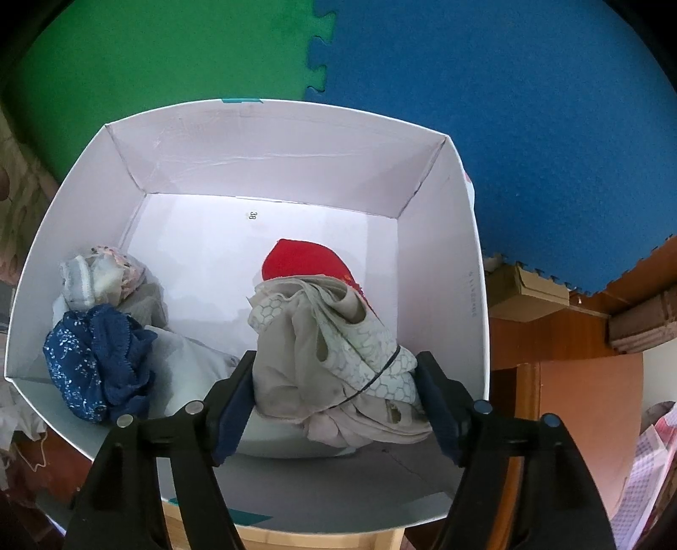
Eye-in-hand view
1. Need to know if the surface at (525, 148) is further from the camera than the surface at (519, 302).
No.
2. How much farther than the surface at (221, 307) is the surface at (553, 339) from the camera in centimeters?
53.2 cm.
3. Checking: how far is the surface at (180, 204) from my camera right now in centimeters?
22.4 cm.
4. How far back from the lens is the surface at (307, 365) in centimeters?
8.6 cm.
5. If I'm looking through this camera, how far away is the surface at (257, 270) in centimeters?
21.6 cm.
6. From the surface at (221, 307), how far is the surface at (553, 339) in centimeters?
109.1 cm.
